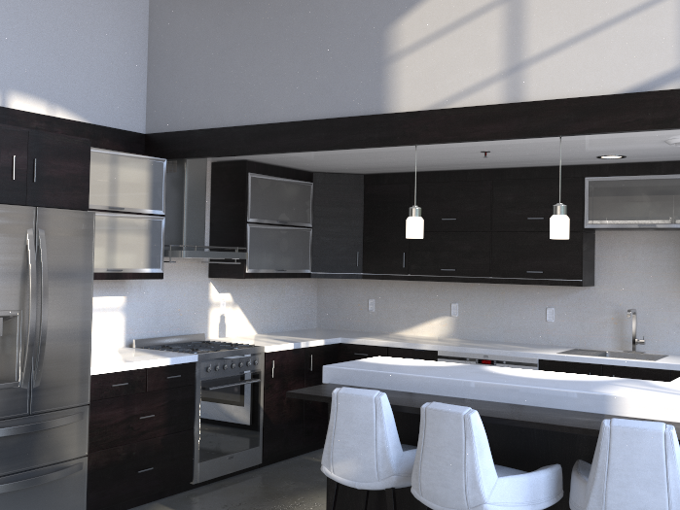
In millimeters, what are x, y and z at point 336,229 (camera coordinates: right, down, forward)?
(-34, -218, 7403)

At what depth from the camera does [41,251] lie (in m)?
4.48

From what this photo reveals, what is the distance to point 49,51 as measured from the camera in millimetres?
5368

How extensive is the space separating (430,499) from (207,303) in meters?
3.54

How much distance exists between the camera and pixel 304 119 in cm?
540

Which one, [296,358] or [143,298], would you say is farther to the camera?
[296,358]

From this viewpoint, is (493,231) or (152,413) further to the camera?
(493,231)

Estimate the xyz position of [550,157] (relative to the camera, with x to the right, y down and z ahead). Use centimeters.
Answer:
(149, -69, 613)

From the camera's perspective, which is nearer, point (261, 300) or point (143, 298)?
point (143, 298)

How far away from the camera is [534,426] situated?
11.8ft

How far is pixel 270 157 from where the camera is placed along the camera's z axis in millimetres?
6450

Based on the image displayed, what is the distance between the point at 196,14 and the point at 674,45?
3.16m

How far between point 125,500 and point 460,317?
3.32 m

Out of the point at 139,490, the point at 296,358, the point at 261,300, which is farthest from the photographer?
the point at 261,300

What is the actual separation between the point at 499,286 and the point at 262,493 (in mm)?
2704

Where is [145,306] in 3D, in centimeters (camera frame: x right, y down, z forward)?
(-140, 37, 616)

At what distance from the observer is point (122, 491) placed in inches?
200

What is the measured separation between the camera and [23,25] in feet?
17.1

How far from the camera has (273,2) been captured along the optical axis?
18.2 ft

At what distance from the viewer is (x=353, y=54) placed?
522 cm

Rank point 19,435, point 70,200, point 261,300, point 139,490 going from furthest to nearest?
1. point 261,300
2. point 139,490
3. point 70,200
4. point 19,435

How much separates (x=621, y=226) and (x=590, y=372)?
1.09 meters

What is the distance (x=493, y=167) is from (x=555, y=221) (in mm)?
2269
